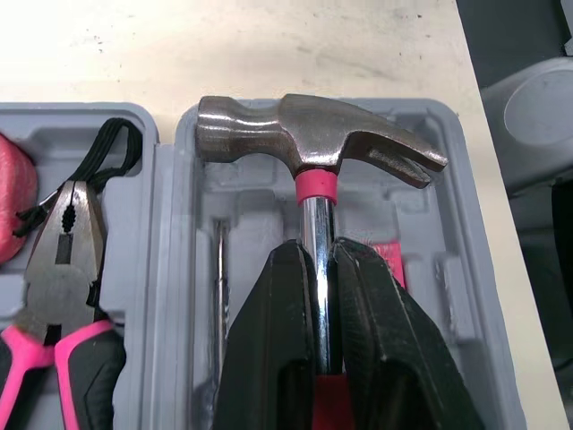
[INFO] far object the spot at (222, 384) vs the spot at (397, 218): The spot at (397, 218)
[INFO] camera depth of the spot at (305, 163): 4 inches
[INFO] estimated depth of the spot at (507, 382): 5 inches
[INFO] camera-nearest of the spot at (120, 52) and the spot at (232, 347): The spot at (232, 347)
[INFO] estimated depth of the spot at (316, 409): 3 inches
